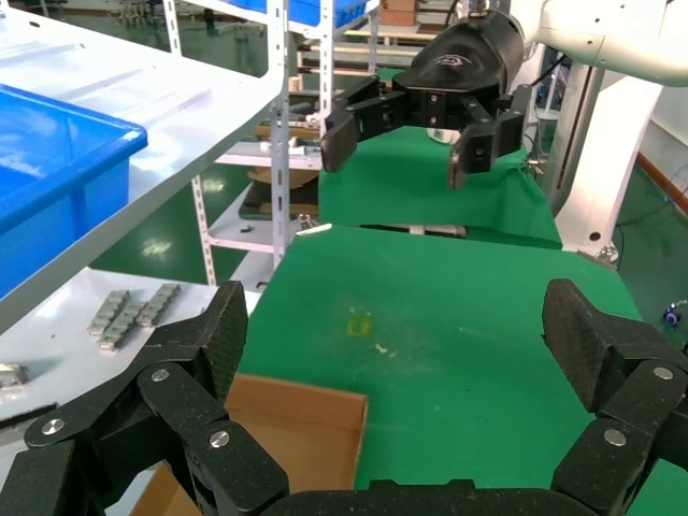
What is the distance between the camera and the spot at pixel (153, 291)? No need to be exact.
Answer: 91 centimetres.
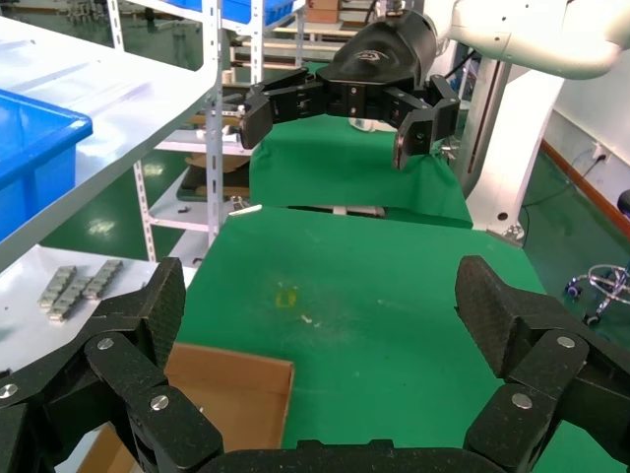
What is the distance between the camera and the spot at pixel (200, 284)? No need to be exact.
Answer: 69 centimetres.
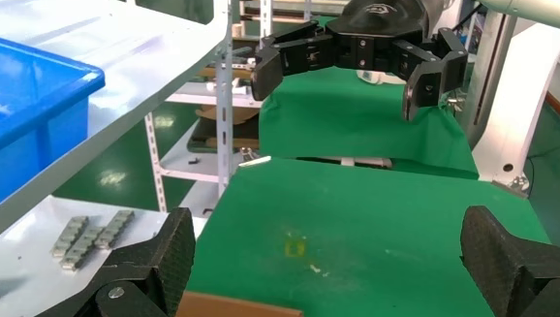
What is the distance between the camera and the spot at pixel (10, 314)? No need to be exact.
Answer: 68 centimetres.
